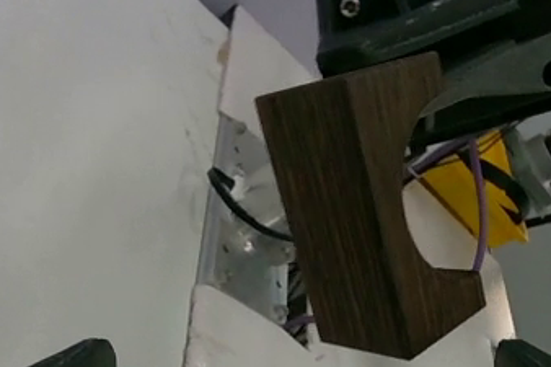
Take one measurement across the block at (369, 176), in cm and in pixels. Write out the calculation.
Physical span ~ 6.5 cm
Edges: (344, 75), (415, 357)
Span in the image = sqrt((415 - 344)**2 + (357 - 75)**2) = 291 px
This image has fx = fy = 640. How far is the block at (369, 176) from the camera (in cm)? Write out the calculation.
Distance = focal length * physical span / span in the image = 640 * 6.5 / 291 = 14.3 cm
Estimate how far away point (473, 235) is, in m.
1.11
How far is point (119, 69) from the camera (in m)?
0.53
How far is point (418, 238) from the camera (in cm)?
89.6
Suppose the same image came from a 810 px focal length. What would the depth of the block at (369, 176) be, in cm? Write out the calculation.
Distance = focal length * physical span / span in the image = 810 * 6.5 / 291 = 18.1 cm
